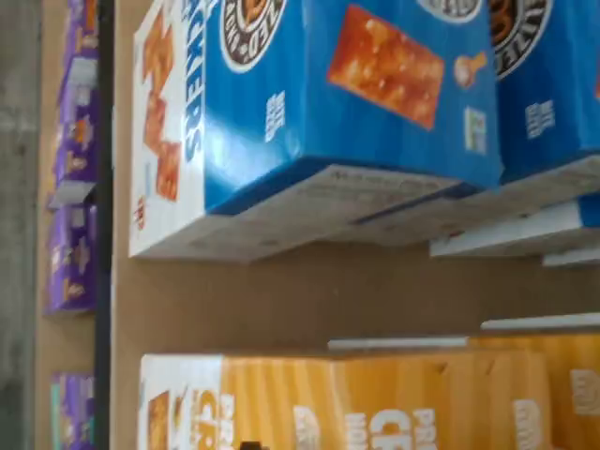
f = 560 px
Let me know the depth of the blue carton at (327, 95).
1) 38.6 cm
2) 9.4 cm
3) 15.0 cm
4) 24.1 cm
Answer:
3
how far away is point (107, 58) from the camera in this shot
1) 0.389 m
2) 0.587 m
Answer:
1
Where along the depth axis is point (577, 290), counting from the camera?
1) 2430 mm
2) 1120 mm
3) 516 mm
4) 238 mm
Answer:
3
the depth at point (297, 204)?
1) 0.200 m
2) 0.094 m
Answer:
1
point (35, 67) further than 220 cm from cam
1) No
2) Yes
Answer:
1
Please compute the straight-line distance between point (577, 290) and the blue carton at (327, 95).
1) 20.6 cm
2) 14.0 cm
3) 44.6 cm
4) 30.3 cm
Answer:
3
